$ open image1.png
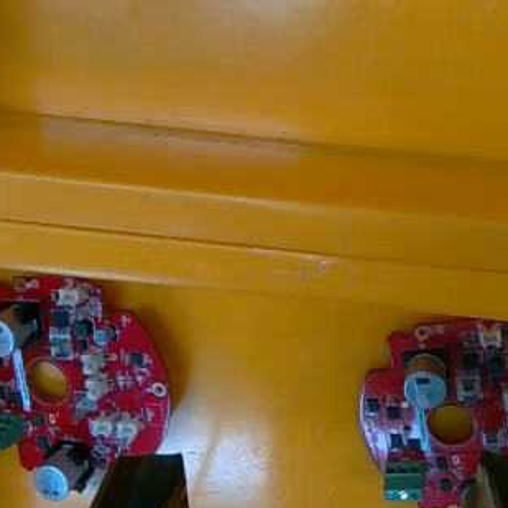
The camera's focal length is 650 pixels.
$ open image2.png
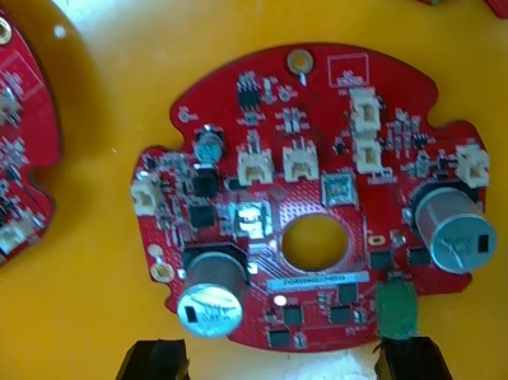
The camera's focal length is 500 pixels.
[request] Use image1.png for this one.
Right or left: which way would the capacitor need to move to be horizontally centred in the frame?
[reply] Left
